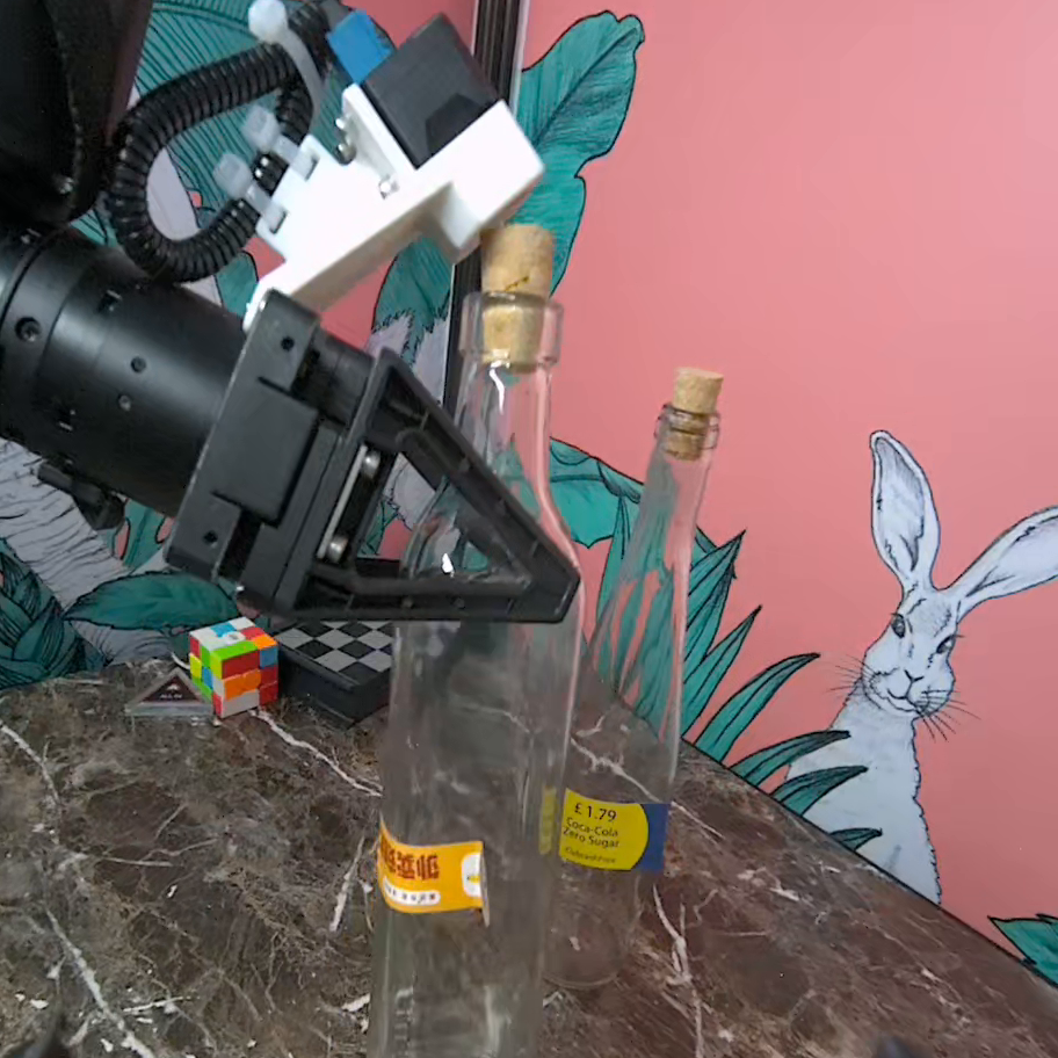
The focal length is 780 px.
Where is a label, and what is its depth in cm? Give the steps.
Pixel: (434, 877)
Opposite edges: (379, 870), (482, 870)
Apparent span = 482 − 379 = 103 px
True span ≈ 3.1 cm
Distance from the camera = focal length × true span / apparent span = 780 × 3.1 / 103 = 23.5 cm
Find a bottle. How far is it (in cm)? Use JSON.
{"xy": [480, 679], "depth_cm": 22.3}
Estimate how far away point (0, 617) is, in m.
0.694
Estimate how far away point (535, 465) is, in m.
0.232
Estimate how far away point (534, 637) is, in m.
0.224
